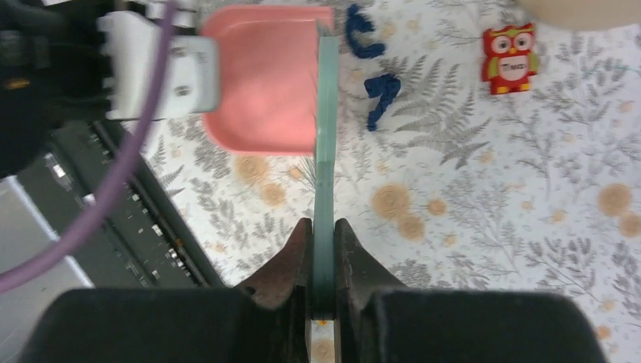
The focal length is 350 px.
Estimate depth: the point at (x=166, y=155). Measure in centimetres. Close to 41.9 cm.
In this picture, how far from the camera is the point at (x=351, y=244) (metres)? I'd estimate 0.109 m.
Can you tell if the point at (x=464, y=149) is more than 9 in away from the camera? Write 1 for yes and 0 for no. 1
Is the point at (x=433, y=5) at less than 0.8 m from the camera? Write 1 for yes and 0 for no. 1
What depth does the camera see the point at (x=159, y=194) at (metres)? Roughly 0.435 m.
